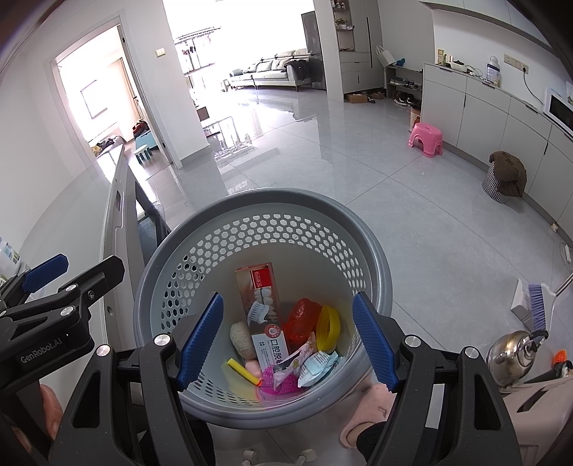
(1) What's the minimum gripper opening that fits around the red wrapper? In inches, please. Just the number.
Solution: 2
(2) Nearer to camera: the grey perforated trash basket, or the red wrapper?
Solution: grey perforated trash basket
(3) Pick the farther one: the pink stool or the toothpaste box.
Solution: pink stool
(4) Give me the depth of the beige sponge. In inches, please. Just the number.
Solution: 13
